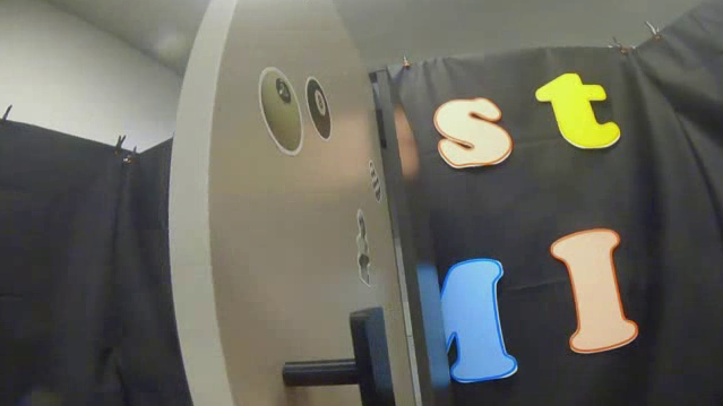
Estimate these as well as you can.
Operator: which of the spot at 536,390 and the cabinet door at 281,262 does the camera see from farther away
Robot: The spot at 536,390
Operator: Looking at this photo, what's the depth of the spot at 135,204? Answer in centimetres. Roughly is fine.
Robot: 114 centimetres
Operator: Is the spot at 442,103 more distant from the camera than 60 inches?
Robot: No
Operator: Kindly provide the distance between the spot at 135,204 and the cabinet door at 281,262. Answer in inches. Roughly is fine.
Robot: 50 inches
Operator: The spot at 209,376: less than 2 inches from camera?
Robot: No
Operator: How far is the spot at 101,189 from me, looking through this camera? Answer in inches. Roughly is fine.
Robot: 45 inches
